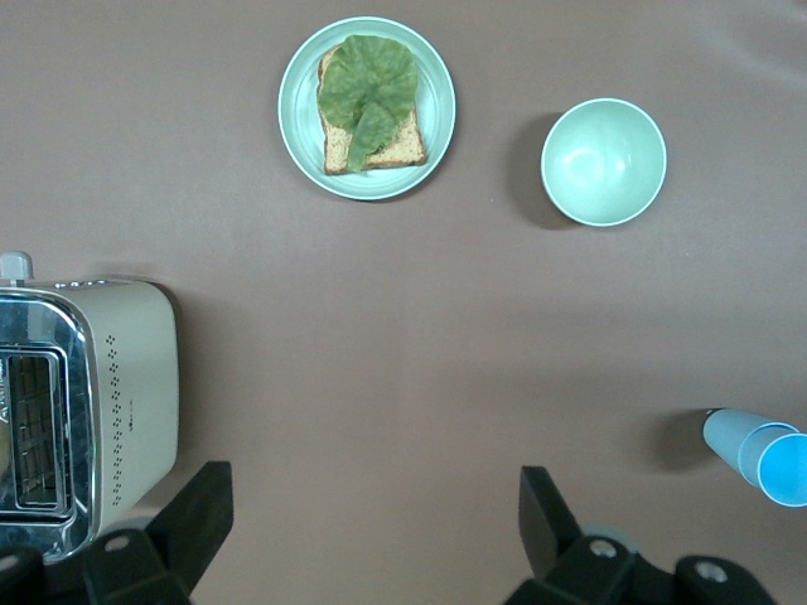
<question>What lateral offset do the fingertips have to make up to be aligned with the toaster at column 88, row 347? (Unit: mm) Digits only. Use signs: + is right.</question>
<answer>-267</answer>
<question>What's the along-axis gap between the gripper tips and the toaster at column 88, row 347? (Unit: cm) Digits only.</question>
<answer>25.7</answer>
